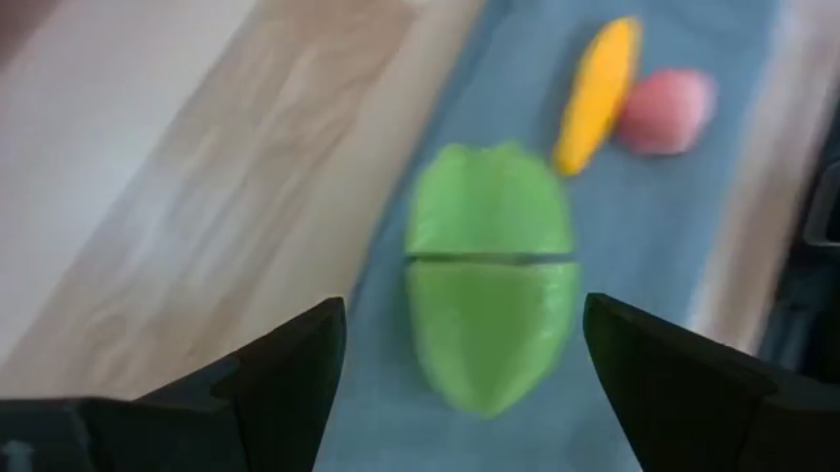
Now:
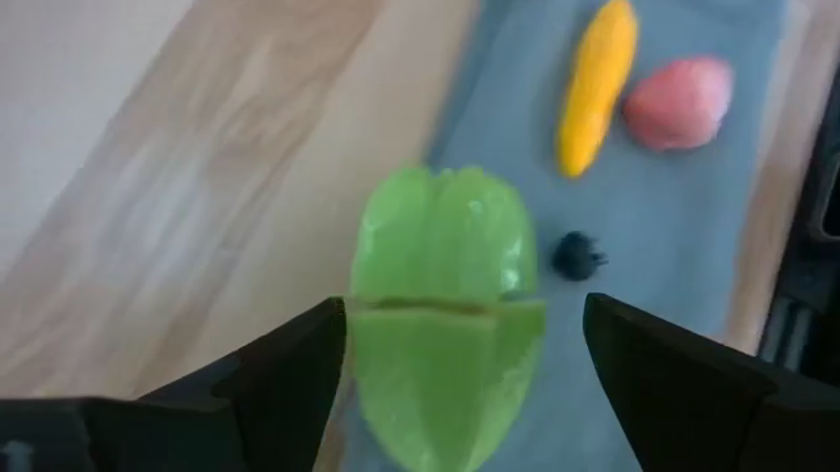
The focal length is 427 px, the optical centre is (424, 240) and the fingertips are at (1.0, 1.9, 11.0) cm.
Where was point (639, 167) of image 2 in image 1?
[630, 169]
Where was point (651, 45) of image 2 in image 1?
[648, 58]
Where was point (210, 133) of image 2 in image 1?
[260, 131]
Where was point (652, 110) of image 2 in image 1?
[639, 116]
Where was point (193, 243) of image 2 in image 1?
[241, 230]
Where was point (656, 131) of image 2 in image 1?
[644, 136]
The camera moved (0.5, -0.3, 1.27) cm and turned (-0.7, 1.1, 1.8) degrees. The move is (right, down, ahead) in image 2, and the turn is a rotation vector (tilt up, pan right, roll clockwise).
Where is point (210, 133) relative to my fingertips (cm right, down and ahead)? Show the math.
Same point in image 1: (260, 131)
Lens distortion: small
With the camera's turn undone = (260, 131) rotated by (0.7, -1.1, -1.8) degrees = (247, 130)
Shift in x = 247 - 210 = 37 px
Pixels from centre = 247 - 424 = -177 px
Depth = (focal length · move right - pixels from centre · move ahead) / shift = (427 · 0.5 - (-177) · 1.27) / 37 = (213.5 - (-224.79)) / 37 = 438.29 / 37 = 11.8 cm
Right of the camera = (x - centre x) · depth / focal length = (210 - 424) · 11.8 / 427 = -5.9 cm
Down from the camera = (y - centre y) · depth / focal length = (133 - 240) · 11.8 / 427 = -3.0 cm
Offset = (right, down, depth) - fingertips = (-5.9, -3.0, 11.8) - (1.0, 1.9, 11.0) = (-6.9, -4.9, 0.8) cm
If I closed now, would that point be between the fingertips? no
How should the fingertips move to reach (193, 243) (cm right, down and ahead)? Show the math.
Same point in image 1: (241, 230)
Lens distortion: small
With the camera's turn undone = (241, 230) rotated by (0.7, -1.1, -1.8) degrees = (231, 231)
Shift in x = 231 - 193 = 38 px
Pixels from centre = 231 - 424 = -193 px
Depth = (focal length · move right - pixels from centre · move ahead) / shift = (427 · 0.5 - (-193) · 1.27) / 38 = (213.5 - (-245.11)) / 38 = 458.61 / 38 = 12.1 cm
Right of the camera = (x - centre x) · depth / focal length = (193 - 424) · 12.1 / 427 = -6.5 cm
Down from the camera = (y - centre y) · depth / focal length = (243 - 240) · 12.1 / 427 = 0.1 cm
Offset = (right, down, depth) - fingertips = (-6.5, 0.1, 12.1) - (1.0, 1.9, 11.0) = (-7.5, -1.8, 1.1) cm
If I closed now, would that point be between the fingertips? no
